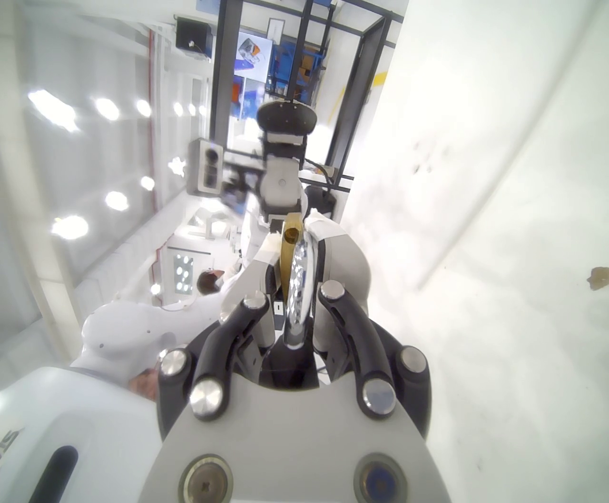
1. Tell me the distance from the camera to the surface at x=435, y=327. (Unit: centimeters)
roughly 22.7 centimetres
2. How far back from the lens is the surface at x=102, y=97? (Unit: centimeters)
roughly 344.4 centimetres
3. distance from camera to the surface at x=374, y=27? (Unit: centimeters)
roughly 109.4 centimetres
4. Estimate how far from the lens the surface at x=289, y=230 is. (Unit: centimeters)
roughly 10.9 centimetres
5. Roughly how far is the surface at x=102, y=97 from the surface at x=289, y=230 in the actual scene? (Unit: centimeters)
roughly 519.2 centimetres
